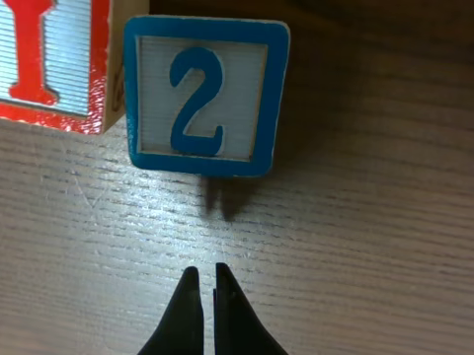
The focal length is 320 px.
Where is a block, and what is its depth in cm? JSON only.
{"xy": [206, 63], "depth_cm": 5.9}
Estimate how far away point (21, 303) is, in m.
0.135
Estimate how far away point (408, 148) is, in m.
0.092
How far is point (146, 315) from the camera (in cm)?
13.1
